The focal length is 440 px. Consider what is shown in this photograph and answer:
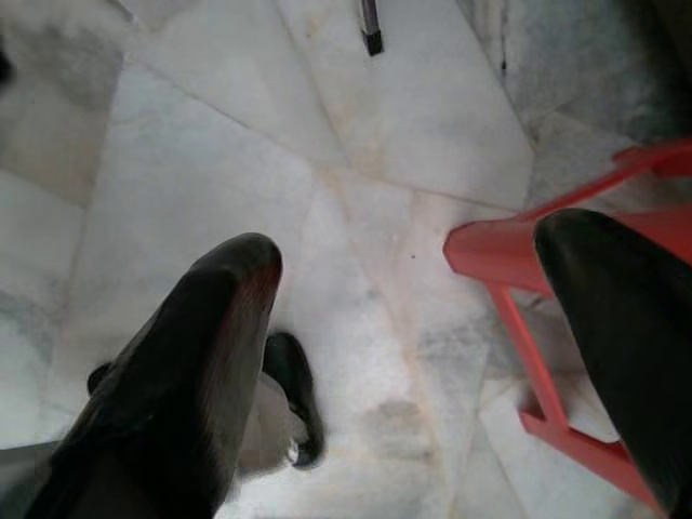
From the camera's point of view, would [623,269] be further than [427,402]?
No

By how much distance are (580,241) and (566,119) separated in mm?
638

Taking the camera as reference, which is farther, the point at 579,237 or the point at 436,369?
the point at 436,369

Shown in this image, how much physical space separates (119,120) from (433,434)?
0.63 metres

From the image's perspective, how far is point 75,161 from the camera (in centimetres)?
61.4

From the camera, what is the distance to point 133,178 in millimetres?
616

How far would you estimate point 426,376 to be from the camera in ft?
2.09

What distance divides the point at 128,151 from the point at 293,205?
0.801ft

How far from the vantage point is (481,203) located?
0.63 meters

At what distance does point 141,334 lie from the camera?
64mm

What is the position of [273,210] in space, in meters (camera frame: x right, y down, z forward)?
(-0.106, -0.065, 0.623)

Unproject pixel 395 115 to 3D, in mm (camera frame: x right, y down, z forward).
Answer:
(68, -200, 623)

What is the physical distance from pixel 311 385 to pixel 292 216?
0.24 metres

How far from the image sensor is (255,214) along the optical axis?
0.62 meters

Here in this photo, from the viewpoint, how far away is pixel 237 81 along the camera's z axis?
0.61 metres

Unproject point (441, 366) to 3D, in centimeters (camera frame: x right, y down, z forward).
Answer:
(13.7, 16.0, 63.8)

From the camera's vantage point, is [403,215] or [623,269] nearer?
[623,269]

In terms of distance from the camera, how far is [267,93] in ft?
2.02

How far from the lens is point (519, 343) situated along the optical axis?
0.53m

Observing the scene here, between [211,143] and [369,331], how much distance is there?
0.35 m

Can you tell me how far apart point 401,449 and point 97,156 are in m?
0.60
